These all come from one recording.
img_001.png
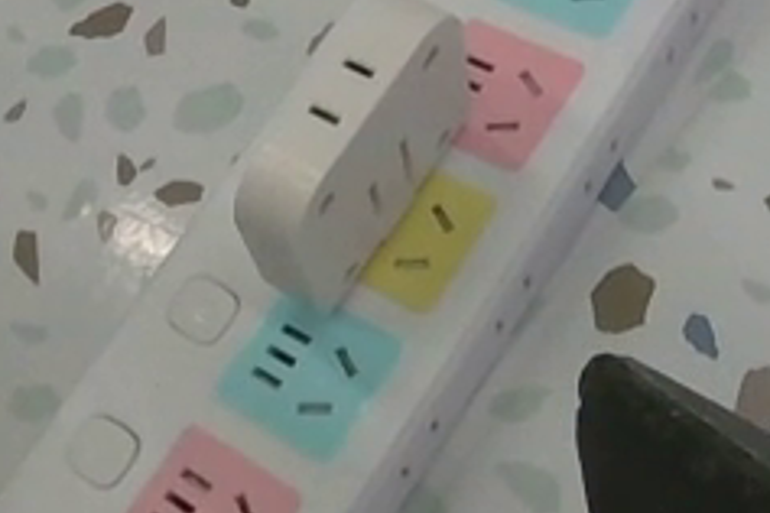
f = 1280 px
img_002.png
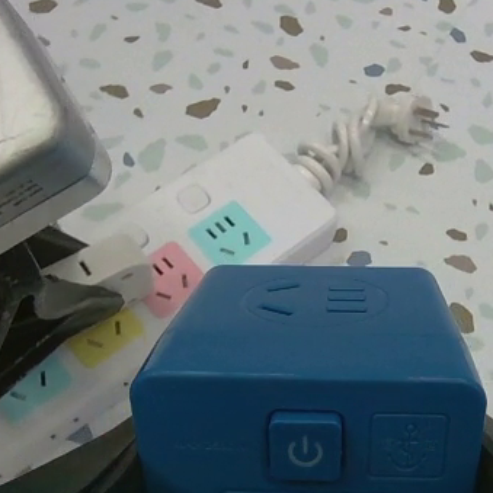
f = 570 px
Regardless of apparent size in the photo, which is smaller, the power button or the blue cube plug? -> the power button
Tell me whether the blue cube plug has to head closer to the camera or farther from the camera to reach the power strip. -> farther
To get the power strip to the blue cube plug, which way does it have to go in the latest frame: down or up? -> down
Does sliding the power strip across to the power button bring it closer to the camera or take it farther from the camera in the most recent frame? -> closer
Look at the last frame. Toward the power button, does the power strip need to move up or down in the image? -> down
